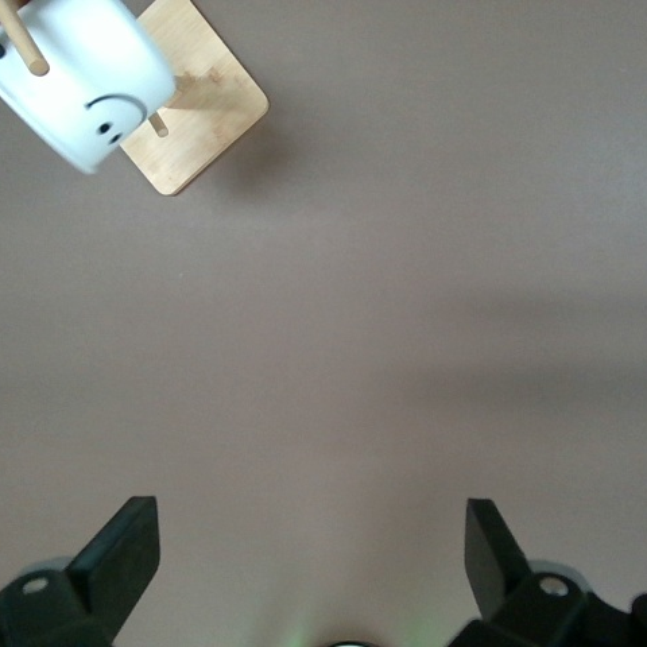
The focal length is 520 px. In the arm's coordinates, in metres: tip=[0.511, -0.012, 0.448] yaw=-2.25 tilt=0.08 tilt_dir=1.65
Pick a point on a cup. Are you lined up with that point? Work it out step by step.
Cup: pixel (108, 80)
Spot straight below the gripper: (358, 327)
Error right in the picture ≈ -0.135 m
Error up in the picture ≈ 0.189 m
Picture right, in the arm's axes = (cos(yaw), sin(yaw)) = (cos(-2.25), sin(-2.25)) = (-0.628, -0.778)
Picture up, in the arm's axes = (-sin(yaw), cos(yaw)) = (0.778, -0.628)
Move = error right × picture right + error up × picture up = -0.135 × (-0.628, -0.778) + 0.189 × (0.778, -0.628) = (0.232, -0.014) m
Target = tip + move = (0.511, -0.012) + (0.232, -0.014) = (0.743, -0.026) m
Distance to move = √(0.232² + (-0.014)²) = 0.232 m
Lined up (within 0.02 m)? 0.232 ≥ 0.02, so no
